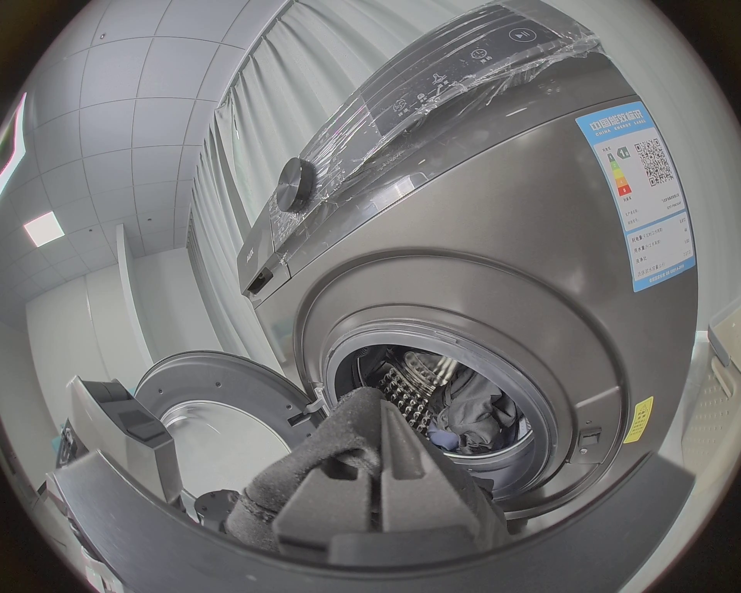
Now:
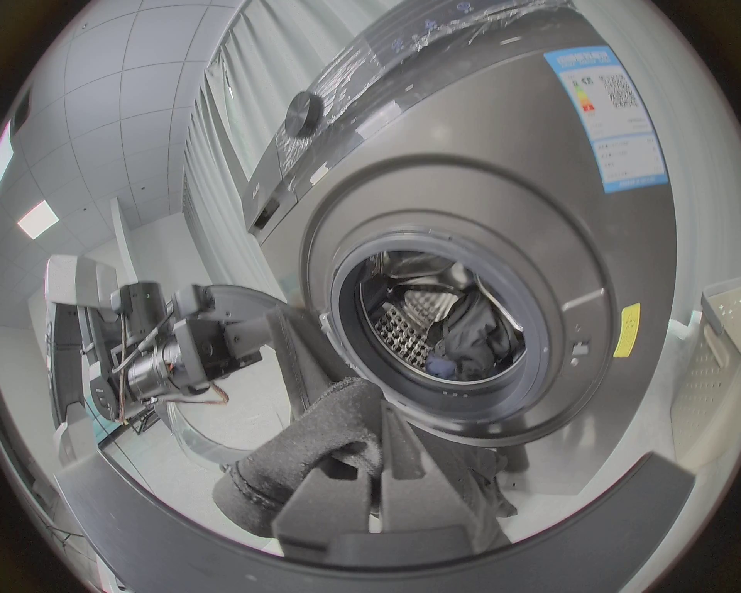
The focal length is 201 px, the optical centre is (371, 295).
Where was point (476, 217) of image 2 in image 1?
[482, 316]
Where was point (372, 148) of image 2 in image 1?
[368, 234]
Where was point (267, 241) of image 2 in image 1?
[261, 307]
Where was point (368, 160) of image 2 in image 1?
[363, 247]
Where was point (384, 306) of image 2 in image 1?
[384, 367]
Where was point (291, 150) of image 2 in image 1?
[283, 223]
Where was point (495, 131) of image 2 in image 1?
[508, 222]
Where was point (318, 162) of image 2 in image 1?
[312, 241]
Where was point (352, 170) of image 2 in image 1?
[346, 255]
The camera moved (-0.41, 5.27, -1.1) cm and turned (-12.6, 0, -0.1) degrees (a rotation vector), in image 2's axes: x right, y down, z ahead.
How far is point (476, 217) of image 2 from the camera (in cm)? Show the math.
Same point in image 1: (482, 316)
Lens distortion: too large to triangulate
Estimated depth ≈ 15.7 cm
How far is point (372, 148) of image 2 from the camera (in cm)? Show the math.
Same point in image 1: (368, 234)
Lens distortion: too large to triangulate
Estimated depth ≈ 16.7 cm
